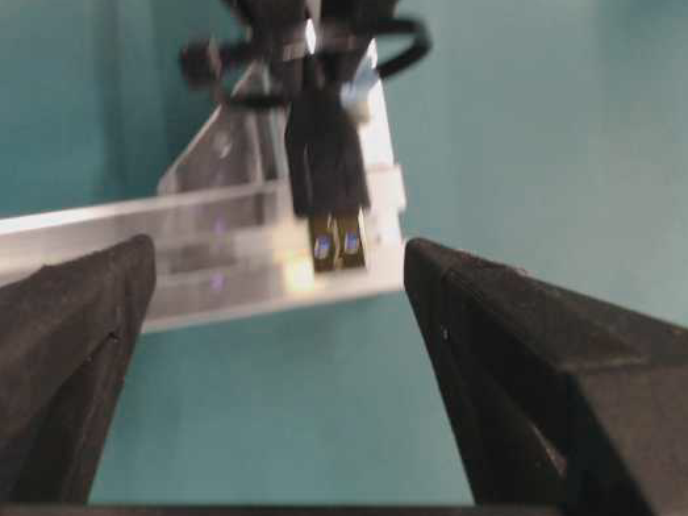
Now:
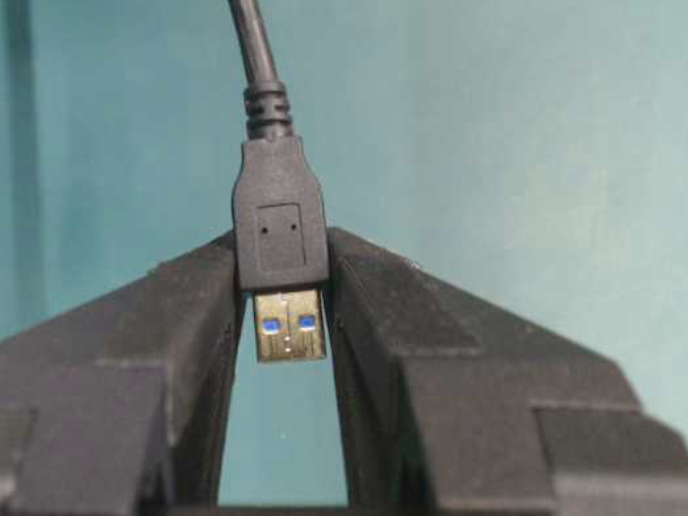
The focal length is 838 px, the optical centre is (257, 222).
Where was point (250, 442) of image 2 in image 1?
out of view
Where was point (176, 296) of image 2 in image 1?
on the gripper
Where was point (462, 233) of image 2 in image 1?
out of view
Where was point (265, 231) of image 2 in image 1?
moved
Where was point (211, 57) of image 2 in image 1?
[288, 425]
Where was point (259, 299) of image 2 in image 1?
moved
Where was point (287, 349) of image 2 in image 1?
moved
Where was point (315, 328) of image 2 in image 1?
moved
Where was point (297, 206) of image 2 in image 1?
moved
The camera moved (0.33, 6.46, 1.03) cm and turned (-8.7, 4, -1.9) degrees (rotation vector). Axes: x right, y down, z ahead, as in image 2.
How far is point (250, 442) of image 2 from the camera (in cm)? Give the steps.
Same point in image 1: out of view, so can't triangulate
Depth ≈ 23.2 cm
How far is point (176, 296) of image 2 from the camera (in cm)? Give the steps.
Same point in image 1: it moves with the camera, so can't triangulate
Depth ≈ 10.9 cm
